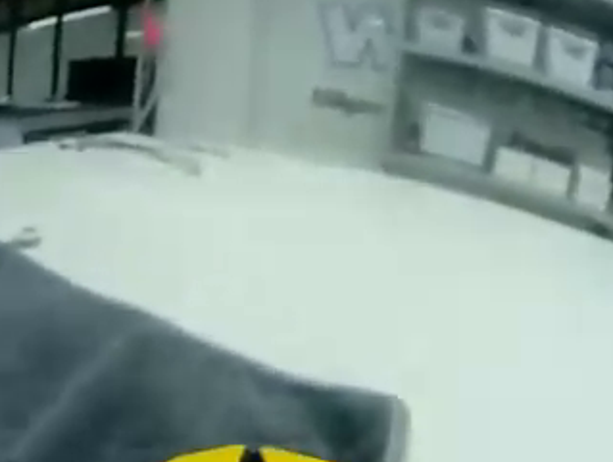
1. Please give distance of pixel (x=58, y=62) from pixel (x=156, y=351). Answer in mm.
Around 4826 millimetres.
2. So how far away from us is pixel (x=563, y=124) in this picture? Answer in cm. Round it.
About 215 centimetres.
